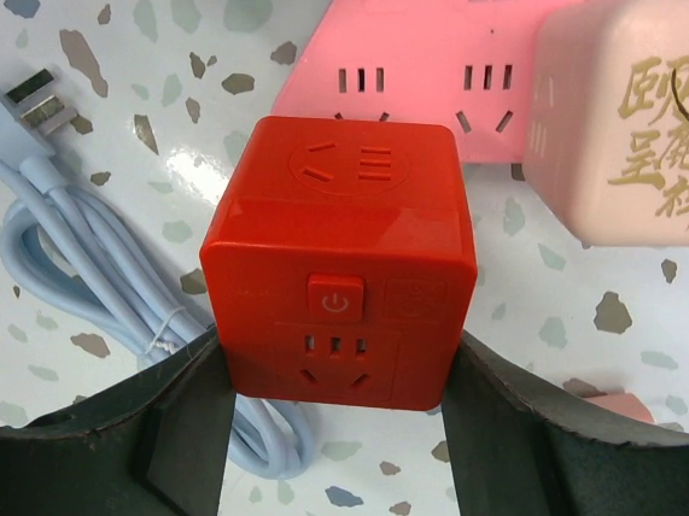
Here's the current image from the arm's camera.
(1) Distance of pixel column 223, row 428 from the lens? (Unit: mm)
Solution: Around 122 mm.
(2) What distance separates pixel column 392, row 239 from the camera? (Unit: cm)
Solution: Depth: 9.9 cm.
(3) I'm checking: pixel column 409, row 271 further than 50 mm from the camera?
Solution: yes
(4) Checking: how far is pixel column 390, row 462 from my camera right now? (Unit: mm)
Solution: Around 231 mm.
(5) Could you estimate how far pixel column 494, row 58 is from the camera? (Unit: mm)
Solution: It's 155 mm away.
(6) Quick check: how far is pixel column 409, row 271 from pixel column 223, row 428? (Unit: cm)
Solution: I get 6.6 cm.
